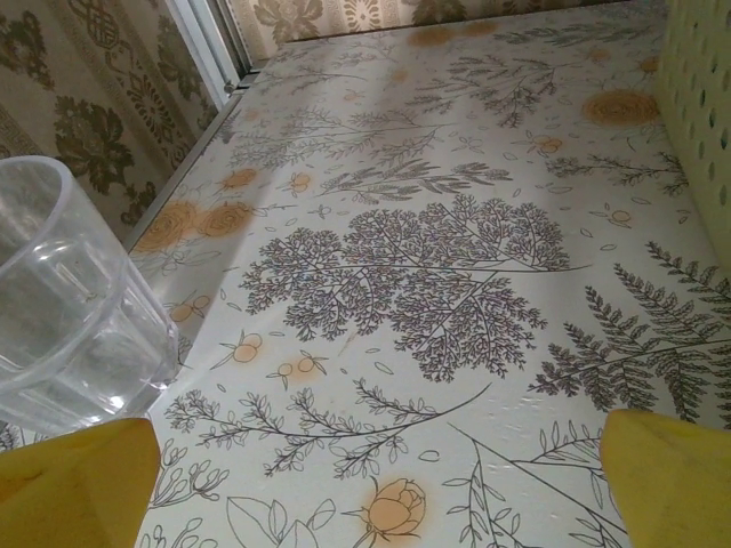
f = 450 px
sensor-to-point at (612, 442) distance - 90 millimeters
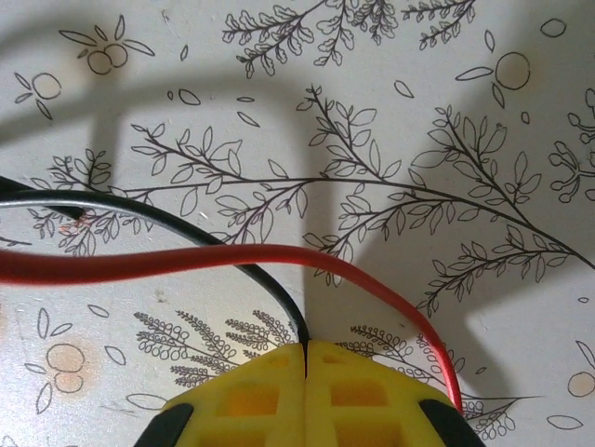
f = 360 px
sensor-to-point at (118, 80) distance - 80 millimeters
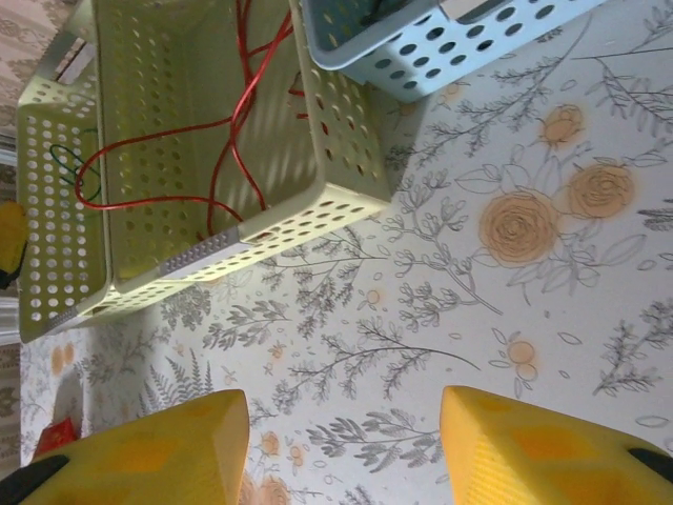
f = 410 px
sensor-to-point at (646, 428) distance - 178 millimeters
